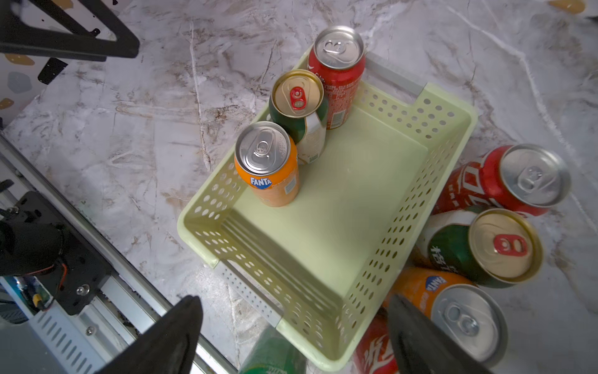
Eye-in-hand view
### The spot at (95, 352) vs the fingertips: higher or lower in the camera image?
Lower.

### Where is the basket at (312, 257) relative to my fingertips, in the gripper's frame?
2.2 centimeters right / 11.9 centimeters down / 15.1 centimeters forward.

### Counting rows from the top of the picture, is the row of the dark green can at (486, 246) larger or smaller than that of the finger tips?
Smaller.

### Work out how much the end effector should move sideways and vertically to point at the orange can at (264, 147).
3.0 centimeters left / 2.8 centimeters up.

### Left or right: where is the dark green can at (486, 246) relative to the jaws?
Right.

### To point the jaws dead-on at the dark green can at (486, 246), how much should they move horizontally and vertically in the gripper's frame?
15.4 centimeters right / 2.8 centimeters down.

